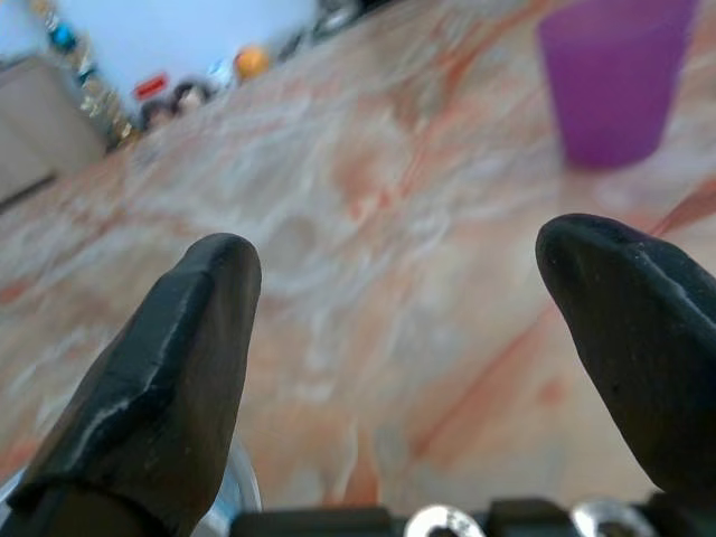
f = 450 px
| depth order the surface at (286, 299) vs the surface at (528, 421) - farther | the surface at (286, 299) |
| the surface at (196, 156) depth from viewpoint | 55 cm |
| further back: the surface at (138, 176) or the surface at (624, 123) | the surface at (138, 176) |
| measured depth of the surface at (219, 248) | 8 cm |
